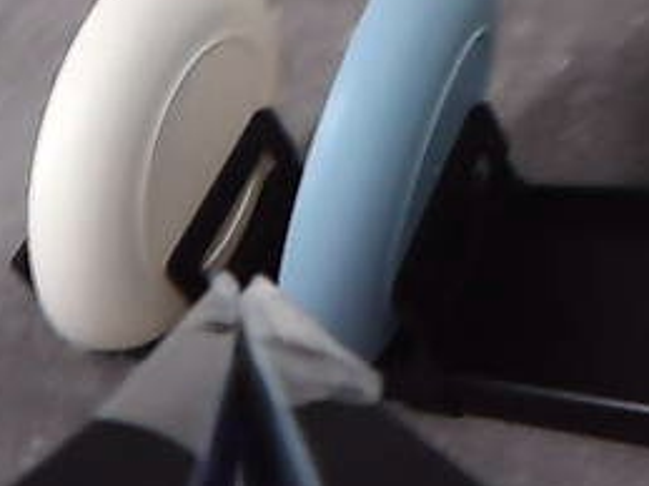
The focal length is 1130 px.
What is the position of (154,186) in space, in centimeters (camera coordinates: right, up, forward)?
(-7.4, 2.4, 49.0)

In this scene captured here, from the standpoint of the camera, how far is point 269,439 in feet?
0.350

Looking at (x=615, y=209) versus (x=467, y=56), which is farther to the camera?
(x=615, y=209)

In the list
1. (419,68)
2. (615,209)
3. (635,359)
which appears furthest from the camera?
(615,209)

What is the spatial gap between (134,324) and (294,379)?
1.368 feet

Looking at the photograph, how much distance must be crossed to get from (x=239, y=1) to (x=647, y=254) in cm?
21.1

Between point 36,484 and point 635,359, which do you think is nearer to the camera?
point 36,484

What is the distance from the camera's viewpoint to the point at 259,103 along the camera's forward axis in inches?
22.23

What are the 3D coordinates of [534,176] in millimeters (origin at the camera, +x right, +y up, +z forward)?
(102, 33, 560)

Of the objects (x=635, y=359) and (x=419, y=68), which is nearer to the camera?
(x=419, y=68)

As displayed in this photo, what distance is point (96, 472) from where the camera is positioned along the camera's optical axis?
90mm

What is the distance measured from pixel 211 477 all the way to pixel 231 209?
45.3 cm

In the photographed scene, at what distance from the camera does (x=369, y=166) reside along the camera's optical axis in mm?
370

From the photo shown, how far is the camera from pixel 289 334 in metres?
0.120

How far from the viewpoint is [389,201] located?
387 millimetres

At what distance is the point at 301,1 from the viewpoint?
756 mm

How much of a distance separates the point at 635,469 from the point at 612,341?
54mm

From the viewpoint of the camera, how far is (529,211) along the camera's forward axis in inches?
20.75

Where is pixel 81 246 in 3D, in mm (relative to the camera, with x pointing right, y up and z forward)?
(-101, -2, 466)

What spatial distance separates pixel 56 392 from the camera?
0.612m

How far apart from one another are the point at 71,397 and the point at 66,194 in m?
0.184

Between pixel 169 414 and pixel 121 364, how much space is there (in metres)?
0.516

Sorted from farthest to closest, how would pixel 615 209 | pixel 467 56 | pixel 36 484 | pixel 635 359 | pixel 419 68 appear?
pixel 615 209 → pixel 635 359 → pixel 467 56 → pixel 419 68 → pixel 36 484
